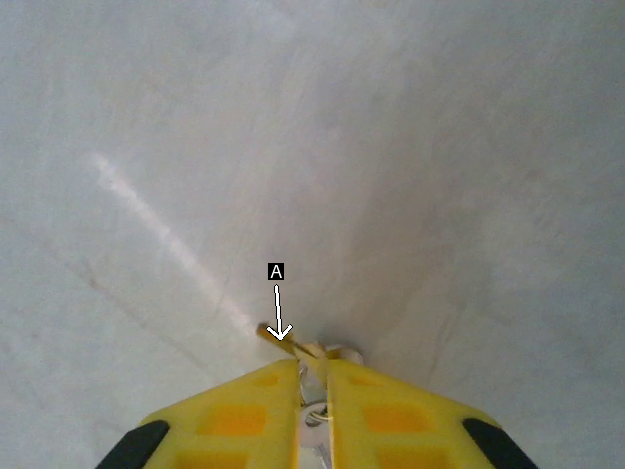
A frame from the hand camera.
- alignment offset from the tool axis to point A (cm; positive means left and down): 0.8, -0.7
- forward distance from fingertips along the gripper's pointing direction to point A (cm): 0.6
